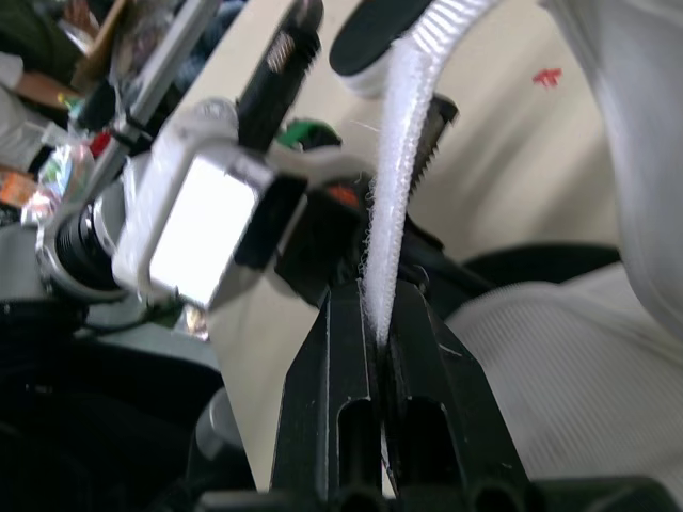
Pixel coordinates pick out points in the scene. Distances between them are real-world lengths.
I'm wondering how far point (313, 282) is from point (510, 140). A rough figure will do. Reply in plain English.

roughly 12 cm

Need the farther of point (313, 282) and point (351, 67) from the camera. Reply in plain English.

I'd go with point (351, 67).

Depth estimate for point (48, 321), please. A rough figure will do. Reply in plain English.

Maybe 27 cm.

Please report the distance between the lens and point (379, 257). A rough figure will do. Reply in plain English.

8 cm from the camera.

Work out how far point (510, 140) is from the camera's viewpoint. A rough figure will do. Reply in plain English.

That's 20 cm.

Distance to point (323, 282) exceeds distance to point (661, 292) by how much? A rough figure will do. Reply in plain English.

It's 4 cm farther away.

